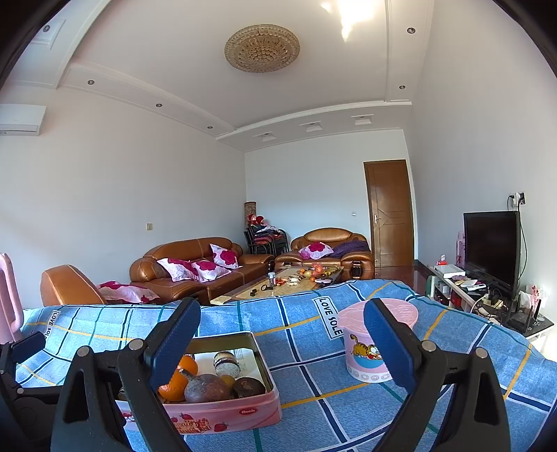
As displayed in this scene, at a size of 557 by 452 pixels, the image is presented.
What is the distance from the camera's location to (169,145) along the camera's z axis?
272.3cm

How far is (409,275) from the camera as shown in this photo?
3.147 meters

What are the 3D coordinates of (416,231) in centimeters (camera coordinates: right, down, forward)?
(264.4, -15.2, 358.3)

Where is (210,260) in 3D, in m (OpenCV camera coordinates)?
(-0.996, 0.304, 2.912)

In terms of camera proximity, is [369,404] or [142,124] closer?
[369,404]

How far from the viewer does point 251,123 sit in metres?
3.462

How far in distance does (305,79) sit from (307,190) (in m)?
2.320

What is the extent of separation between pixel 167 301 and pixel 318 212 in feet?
10.778

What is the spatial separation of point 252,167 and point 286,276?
3.418m

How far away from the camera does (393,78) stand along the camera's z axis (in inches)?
78.55

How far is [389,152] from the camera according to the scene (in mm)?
3636

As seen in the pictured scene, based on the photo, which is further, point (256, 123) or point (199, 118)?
point (256, 123)

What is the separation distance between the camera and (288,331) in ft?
1.091

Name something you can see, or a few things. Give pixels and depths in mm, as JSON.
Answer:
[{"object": "pink tub", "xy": [365, 361], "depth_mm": 205}]

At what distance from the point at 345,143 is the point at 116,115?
4.084m

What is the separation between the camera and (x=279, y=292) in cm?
161.0

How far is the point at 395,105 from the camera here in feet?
8.686

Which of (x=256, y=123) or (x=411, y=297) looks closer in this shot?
(x=411, y=297)
